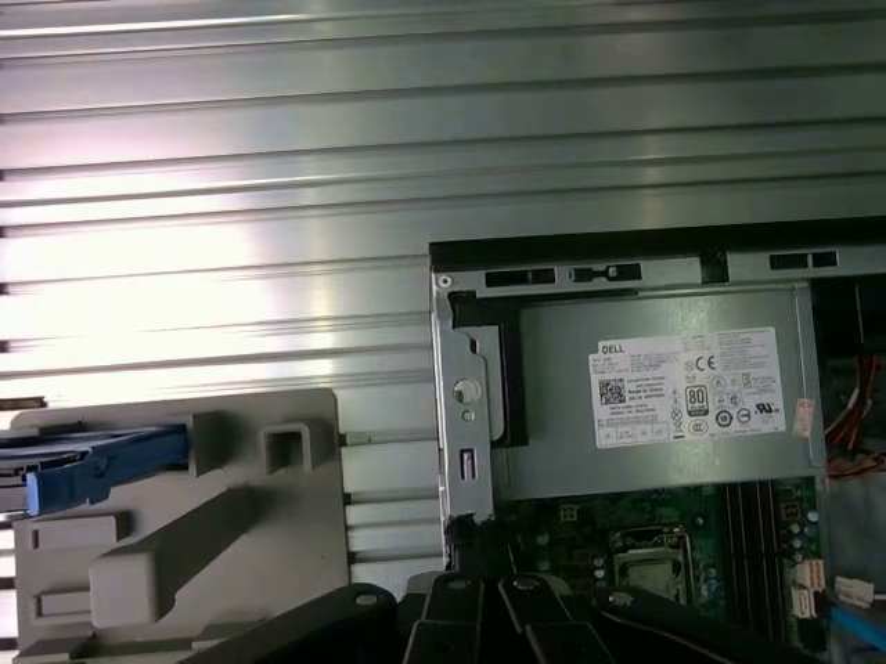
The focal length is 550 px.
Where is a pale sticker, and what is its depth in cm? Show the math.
Pixel: (694, 386)
Edges: (593, 395), (779, 380)
Size in the image = √((779 - 593)² + (395 - 380)²) = 187 px
True size ≈ 7.6 cm
Distance = focal length × true size / size in the image = 550 × 7.6 / 187 = 22.4 cm
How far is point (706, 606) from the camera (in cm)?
35.1
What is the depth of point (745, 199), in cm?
38.3
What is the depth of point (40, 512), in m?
0.207
